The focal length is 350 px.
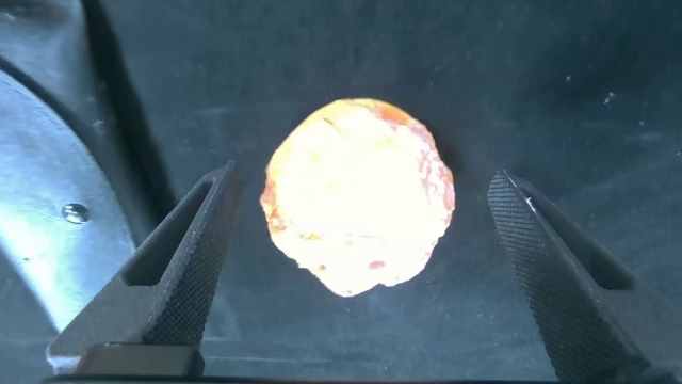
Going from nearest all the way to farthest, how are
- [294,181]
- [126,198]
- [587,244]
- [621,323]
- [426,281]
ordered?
[621,323], [587,244], [294,181], [126,198], [426,281]

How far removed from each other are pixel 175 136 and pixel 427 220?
11.4 centimetres

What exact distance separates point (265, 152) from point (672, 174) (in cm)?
16.6

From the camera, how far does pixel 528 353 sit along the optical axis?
0.671 ft

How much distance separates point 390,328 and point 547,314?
0.128 metres

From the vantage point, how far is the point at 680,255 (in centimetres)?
15.5

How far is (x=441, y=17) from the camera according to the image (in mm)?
116

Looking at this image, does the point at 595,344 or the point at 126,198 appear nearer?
the point at 595,344

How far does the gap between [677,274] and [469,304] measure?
3.72 inches

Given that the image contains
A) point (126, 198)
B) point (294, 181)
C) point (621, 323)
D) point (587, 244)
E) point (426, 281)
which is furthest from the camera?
point (426, 281)

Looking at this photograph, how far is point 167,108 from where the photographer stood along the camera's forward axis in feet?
0.479

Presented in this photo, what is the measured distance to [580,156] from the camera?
137 millimetres

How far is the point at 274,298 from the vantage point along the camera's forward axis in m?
0.203

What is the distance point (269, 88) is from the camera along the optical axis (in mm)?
137

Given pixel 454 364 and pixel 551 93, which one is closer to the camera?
pixel 551 93

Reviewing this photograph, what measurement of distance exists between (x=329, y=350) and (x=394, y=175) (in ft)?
0.522

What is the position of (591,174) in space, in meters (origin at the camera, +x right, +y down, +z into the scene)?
(0.104, -0.009, 0.141)

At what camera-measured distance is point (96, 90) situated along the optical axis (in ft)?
0.457

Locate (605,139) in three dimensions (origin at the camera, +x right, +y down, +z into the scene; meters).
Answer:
(0.104, -0.022, 0.132)

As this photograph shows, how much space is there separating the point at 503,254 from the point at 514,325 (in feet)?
0.180

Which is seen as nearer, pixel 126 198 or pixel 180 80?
pixel 180 80

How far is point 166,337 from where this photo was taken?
0.075 metres

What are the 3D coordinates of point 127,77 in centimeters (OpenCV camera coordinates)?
(-8.6, -4.8, 14.0)
